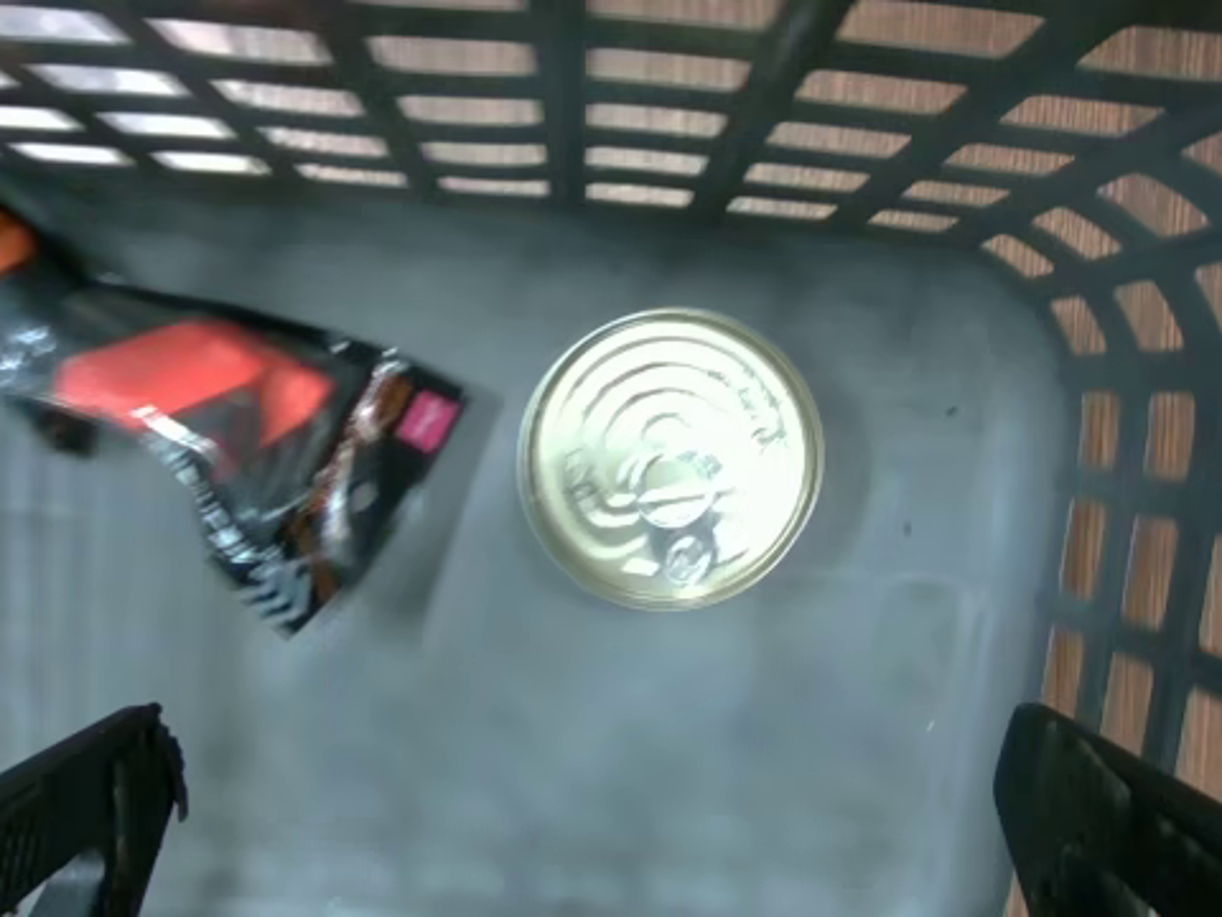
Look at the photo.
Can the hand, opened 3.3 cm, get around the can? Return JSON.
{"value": false}
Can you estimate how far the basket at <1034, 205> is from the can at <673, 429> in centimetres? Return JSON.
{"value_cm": 9.6}
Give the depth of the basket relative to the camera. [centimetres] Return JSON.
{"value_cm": 18.2}
